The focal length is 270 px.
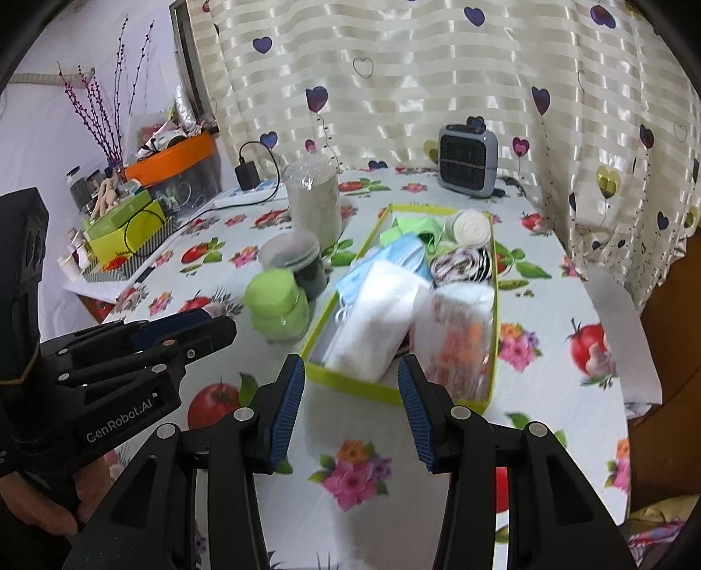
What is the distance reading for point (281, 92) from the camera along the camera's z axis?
1.640ft

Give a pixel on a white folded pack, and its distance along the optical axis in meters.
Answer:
(377, 316), 0.206 meters

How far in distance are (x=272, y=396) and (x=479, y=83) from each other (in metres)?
0.649

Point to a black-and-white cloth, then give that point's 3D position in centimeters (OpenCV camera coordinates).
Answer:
(460,265), at (10.8, -2.7, 24.4)

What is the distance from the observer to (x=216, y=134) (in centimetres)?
62.8

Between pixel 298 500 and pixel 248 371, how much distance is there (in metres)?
0.137

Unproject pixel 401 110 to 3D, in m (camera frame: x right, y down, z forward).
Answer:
(0.117, -0.410, 0.491)

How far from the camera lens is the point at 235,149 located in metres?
0.653

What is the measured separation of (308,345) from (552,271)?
1.022 ft

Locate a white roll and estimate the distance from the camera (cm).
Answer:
[471, 228], 26.0 cm

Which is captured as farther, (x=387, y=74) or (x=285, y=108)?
(x=285, y=108)

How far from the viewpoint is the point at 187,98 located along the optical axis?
0.537 meters

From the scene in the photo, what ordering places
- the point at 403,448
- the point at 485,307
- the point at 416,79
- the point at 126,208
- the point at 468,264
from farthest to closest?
the point at 126,208
the point at 416,79
the point at 468,264
the point at 485,307
the point at 403,448

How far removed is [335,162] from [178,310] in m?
0.513

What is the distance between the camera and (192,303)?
34.9 cm

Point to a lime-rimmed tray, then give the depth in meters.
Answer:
[351, 385], 0.206 meters

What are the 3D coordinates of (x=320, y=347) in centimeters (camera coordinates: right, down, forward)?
(-2.5, 4.8, 23.7)

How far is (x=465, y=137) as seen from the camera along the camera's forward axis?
38.3 centimetres

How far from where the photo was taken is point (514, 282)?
277mm

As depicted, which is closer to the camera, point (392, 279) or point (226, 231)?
point (392, 279)

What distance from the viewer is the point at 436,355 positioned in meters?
0.167
